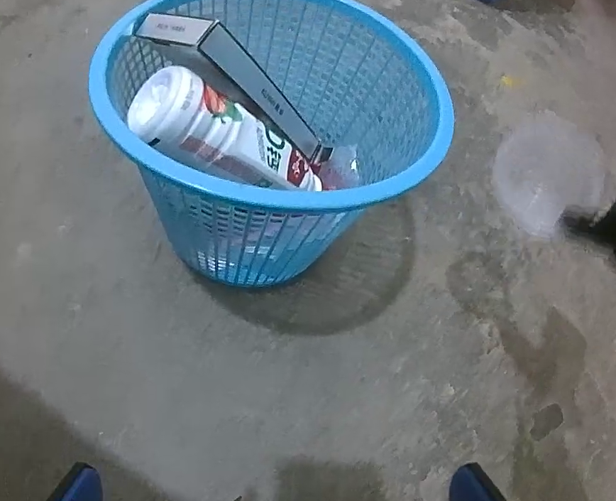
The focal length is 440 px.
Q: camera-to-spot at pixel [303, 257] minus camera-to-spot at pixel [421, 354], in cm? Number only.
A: -7
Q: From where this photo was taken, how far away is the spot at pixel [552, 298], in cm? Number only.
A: 51
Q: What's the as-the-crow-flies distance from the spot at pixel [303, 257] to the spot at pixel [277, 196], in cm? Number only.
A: 14
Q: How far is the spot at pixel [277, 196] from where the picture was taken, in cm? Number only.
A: 22
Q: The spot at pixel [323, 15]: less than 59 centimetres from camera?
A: yes
